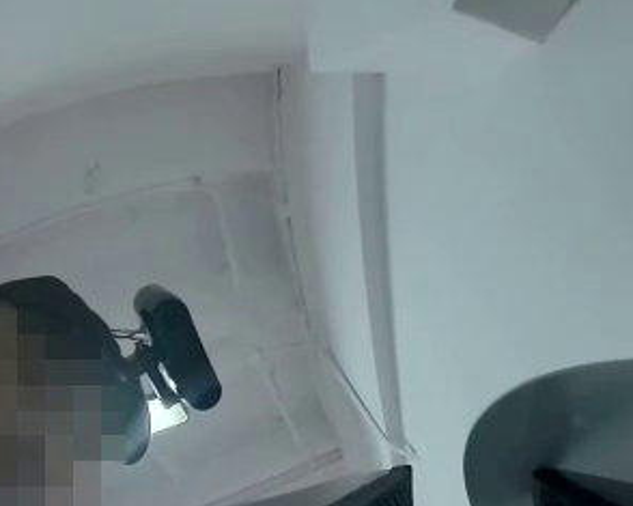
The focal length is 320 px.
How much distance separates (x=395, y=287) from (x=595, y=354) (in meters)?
0.573

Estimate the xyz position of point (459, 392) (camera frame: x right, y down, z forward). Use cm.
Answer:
(28.8, 30.3, 61.0)

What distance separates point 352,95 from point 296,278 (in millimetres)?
1251

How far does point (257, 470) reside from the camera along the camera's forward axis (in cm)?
247.8

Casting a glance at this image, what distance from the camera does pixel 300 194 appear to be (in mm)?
1412

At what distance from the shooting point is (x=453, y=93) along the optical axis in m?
0.478

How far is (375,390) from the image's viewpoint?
1036 mm

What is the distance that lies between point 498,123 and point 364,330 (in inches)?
28.57

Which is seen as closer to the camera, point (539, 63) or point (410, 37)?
point (539, 63)

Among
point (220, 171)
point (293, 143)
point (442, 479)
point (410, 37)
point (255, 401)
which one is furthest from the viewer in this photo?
point (255, 401)

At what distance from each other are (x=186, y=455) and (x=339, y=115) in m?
2.501

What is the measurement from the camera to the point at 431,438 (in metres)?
0.817

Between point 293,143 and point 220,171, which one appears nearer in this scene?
point 293,143

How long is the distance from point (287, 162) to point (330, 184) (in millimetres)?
577

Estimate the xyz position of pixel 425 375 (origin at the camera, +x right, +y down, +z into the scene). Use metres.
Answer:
(0.260, 0.315, 0.766)

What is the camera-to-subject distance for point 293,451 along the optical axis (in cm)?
253.1

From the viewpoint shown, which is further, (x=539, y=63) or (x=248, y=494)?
(x=248, y=494)

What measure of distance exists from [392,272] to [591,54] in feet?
2.137

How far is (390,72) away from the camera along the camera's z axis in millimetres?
662

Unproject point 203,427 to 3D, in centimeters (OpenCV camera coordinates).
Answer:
(-87.6, 115.8, 226.0)

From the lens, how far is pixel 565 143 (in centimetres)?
28.8

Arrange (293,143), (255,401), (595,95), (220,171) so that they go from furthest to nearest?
(255,401), (220,171), (293,143), (595,95)

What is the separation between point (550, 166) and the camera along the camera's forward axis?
1.031 ft
